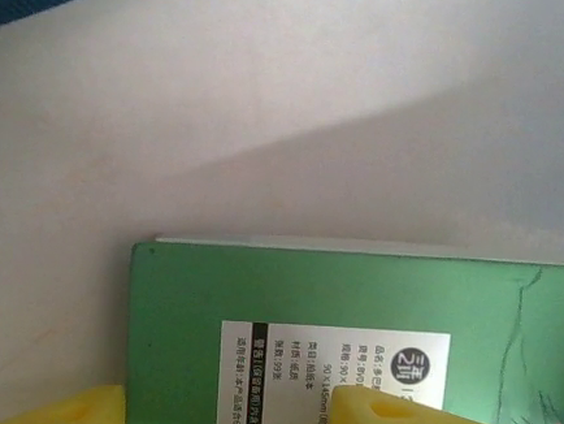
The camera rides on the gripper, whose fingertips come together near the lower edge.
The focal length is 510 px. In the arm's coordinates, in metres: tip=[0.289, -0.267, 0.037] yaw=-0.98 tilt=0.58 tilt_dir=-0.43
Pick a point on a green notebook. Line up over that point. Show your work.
Green notebook: at (248, 327)
Where the gripper would land: (230, 411)
Offset right in the picture ≈ 0.003 m
Offset up in the picture ≈ 0.016 m
Picture right, in the arm's axes = (cos(yaw), sin(yaw)) = (cos(-0.98), sin(-0.98)) = (0.557, -0.830)
Picture up, in the arm's axes = (-sin(yaw), cos(yaw)) = (0.830, 0.557)
Move = offset right · picture right + offset up · picture up = 0.003 · (0.557, -0.830) + 0.016 · (0.830, 0.557) = (0.015, 0.006) m
Target = tip + move = (0.289, -0.267) + (0.015, 0.006) = (0.304, -0.261) m
Length of the move = √(0.015² + 0.006²) = 0.016 m
Lined up already (within 0.02 m)? 0.016 < 0.02, so yes
